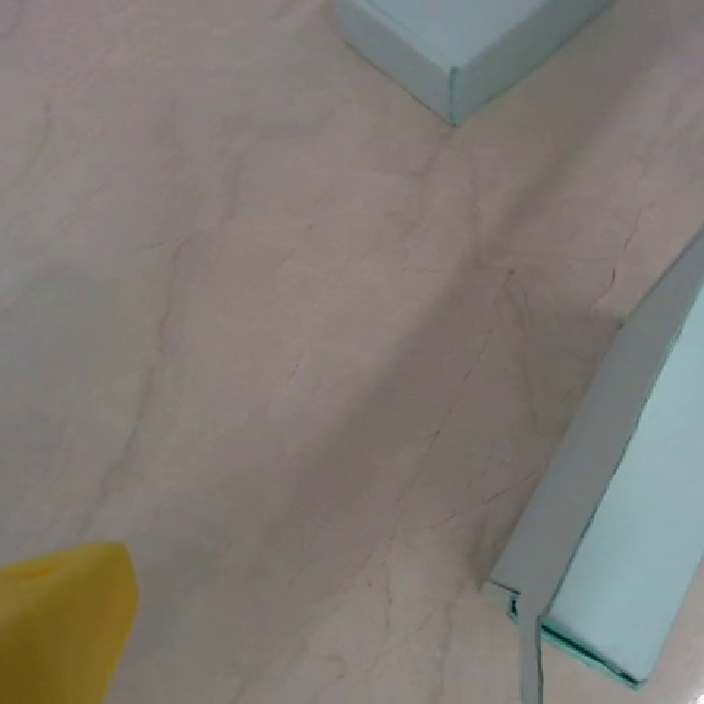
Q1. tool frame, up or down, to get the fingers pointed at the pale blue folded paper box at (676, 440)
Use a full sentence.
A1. For pointing at the pale blue folded paper box at (676, 440), the required vertical shift in the gripper's own frame is down.

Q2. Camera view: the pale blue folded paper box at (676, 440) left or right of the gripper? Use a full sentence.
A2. For alignment with the pale blue folded paper box at (676, 440), the direction of travel is right.

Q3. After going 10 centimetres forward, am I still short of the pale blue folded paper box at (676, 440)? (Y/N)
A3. N

